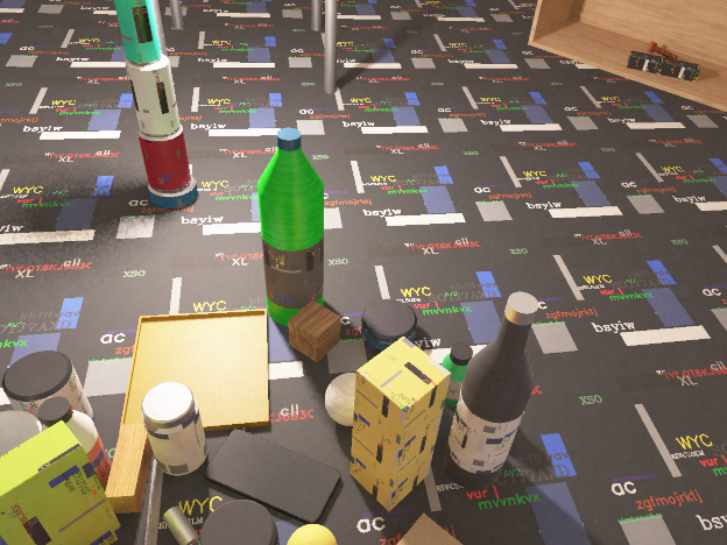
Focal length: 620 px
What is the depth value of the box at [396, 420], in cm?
63.1
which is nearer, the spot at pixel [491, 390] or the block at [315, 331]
spot at pixel [491, 390]
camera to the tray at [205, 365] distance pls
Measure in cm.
90.2
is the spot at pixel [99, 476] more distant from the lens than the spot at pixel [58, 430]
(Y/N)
Y
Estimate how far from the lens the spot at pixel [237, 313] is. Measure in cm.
97.4
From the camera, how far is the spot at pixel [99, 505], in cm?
66.3
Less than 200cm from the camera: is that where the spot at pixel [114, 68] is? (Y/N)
Y
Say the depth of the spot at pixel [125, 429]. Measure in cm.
77.9
